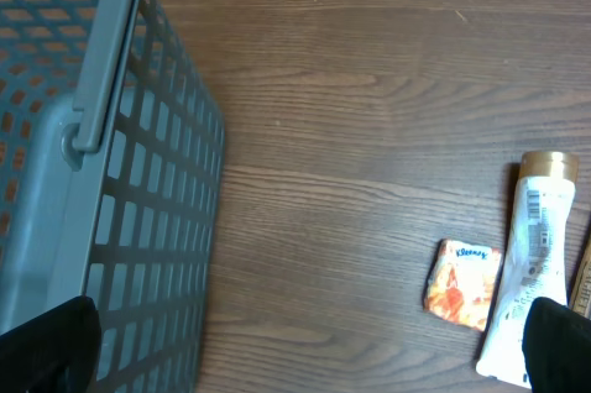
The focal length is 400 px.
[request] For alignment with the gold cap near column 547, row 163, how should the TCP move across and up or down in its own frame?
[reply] Right 21.9 centimeters / down 7.6 centimeters
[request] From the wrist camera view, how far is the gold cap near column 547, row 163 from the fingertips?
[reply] Approx. 34.9 centimeters
